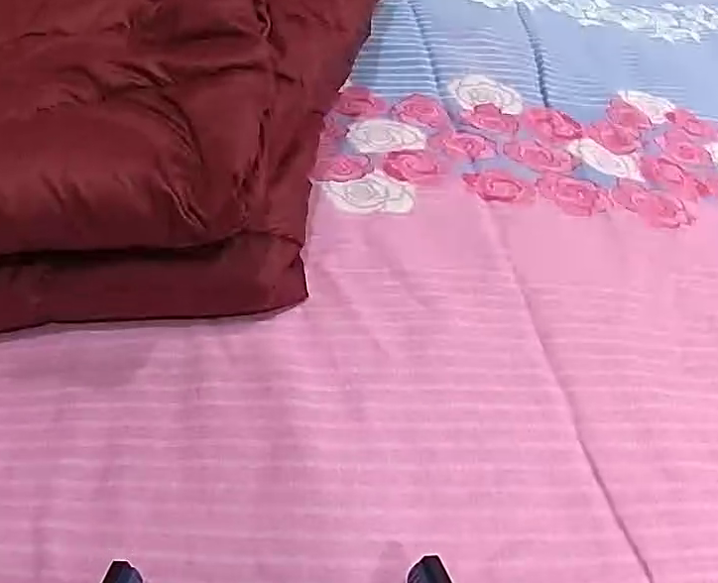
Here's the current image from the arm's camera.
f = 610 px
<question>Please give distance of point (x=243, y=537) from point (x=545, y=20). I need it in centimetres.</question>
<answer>37.5cm.</answer>
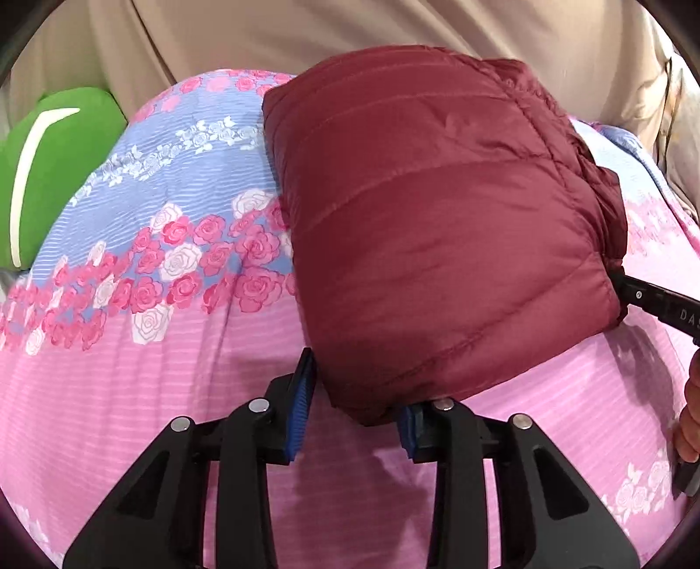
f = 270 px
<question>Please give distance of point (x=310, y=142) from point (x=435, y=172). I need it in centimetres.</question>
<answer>7.0cm.</answer>
